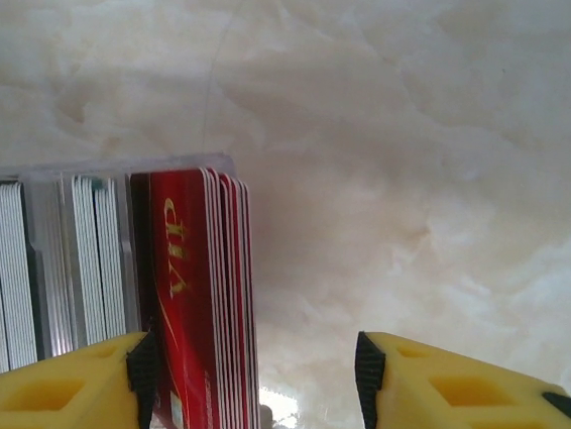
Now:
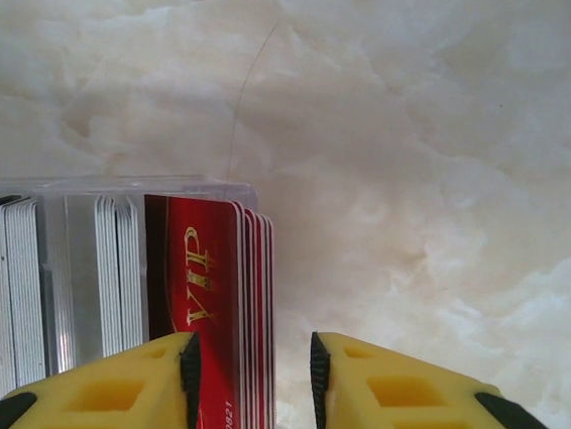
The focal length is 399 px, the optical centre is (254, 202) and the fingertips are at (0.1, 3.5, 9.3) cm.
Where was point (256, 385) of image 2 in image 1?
[237, 361]
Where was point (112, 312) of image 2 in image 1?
[93, 289]
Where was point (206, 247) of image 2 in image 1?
[181, 217]
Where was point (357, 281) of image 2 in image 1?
[357, 259]
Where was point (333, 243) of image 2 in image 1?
[330, 221]
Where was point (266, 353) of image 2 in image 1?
[247, 325]
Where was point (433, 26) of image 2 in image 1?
out of view
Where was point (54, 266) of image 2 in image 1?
[44, 246]
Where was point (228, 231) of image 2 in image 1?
[200, 198]
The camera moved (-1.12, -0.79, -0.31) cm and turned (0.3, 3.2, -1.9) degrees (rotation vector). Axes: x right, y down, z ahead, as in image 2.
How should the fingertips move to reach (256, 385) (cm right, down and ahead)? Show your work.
Match in image 1: (237, 361)
Lens distortion: small
With the camera's turn undone = (237, 361) rotated by (-0.3, -3.2, 1.9) degrees = (209, 363)
Shift in x = 209 - 256 = -47 px
Pixels from centre = 209 - 254 = -45 px
Depth = (focal length × move right - pixels from centre × move ahead) / shift = (399 × (-1.12) - (-45) × (-0.31)) / (-47) = (-446.88 - 13.95) / (-47) = -460.83 / (-47) = 9.8 cm
Right of the camera = (x - centre x) × depth / focal length = (256 - 254) × 9.8 / 399 = 0.0 cm
Down from the camera = (y - centre y) × depth / focal length = (385 - 202) × 9.8 / 399 = 4.5 cm
From the fingertips = (right, down, depth) - fingertips = (0.0, 4.5, 9.8) - (0.1, 3.5, 9.3) = (-0.1, 1.0, 0.5) cm
Would closing now pinch that exact spot? maybe
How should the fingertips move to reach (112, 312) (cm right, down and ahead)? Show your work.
Match in image 1: (93, 289)
Lens distortion: small
With the camera's turn undone = (93, 289) rotated by (-0.3, -3.2, 1.9) degrees = (63, 287)
Shift in x = 63 - 112 = -49 px
Pixels from centre = 63 - 254 = -191 px
Depth = (focal length × move right - pixels from centre × move ahead) / shift = (399 × (-1.12) - (-191) × (-0.31)) / (-49) = (-446.88 - 59.21) / (-49) = -506.09 / (-49) = 10.3 cm
Right of the camera = (x - centre x) × depth / focal length = (112 - 254) × 10.3 / 399 = -3.7 cm
Down from the camera = (y - centre y) × depth / focal length = (312 - 202) × 10.3 / 399 = 2.8 cm
From the fingertips = (right, down, depth) - fingertips = (-3.7, 2.8, 10.3) - (0.1, 3.5, 9.3) = (-3.8, -0.7, 1.0) cm
Would closing now pinch that exact spot? maybe
